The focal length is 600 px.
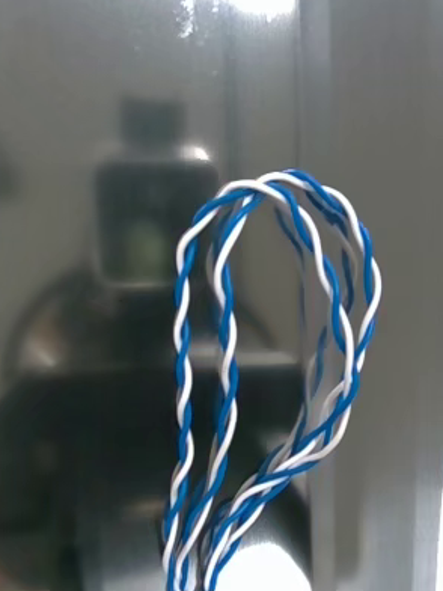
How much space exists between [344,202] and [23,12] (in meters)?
0.056

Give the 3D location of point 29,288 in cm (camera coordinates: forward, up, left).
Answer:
(9.7, 0.1, 3.1)

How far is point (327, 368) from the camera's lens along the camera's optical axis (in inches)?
4.11

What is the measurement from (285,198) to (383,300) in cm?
2.5

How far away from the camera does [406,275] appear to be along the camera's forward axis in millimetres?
103

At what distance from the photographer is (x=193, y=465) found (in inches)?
4.12

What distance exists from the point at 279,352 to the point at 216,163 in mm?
33

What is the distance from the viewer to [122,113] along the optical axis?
9.4cm

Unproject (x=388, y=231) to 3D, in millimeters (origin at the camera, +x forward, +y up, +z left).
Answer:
(102, 11, -28)

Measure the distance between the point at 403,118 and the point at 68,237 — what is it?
5.7cm

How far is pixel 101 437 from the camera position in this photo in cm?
10.2

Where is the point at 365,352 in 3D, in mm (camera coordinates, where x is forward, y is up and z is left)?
(105, -10, -25)

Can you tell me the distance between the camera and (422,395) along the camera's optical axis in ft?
0.352

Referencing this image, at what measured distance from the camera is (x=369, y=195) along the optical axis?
100 millimetres

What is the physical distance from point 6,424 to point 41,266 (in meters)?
0.028

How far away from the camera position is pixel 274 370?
103 mm

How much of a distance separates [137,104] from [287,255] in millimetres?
33

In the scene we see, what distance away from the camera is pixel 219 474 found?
0.344 ft
